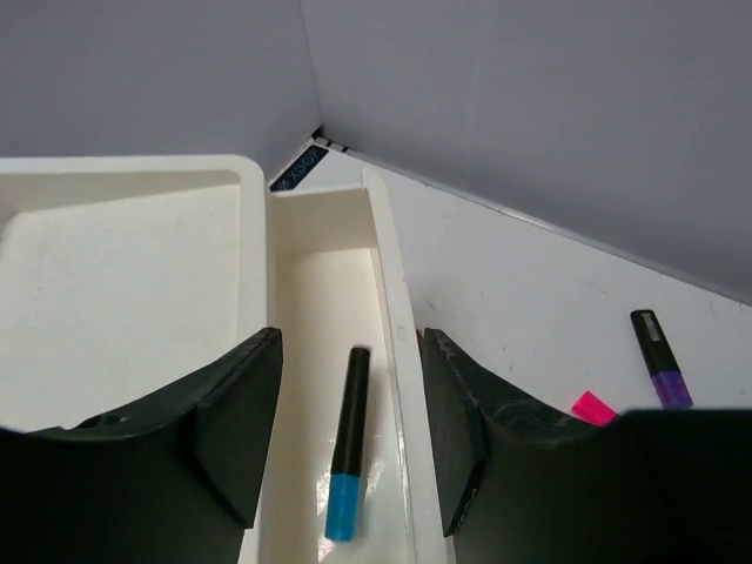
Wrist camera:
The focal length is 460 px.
Work out how far left or right the marker located at (341,528) is from the claw. Reply in plain English.
Answer: It comes to 8 millimeters left.
Checking: how far is the marker located at (341,528) from my camera right now? Reply in plain English.
Answer: Looks like 246 millimeters.
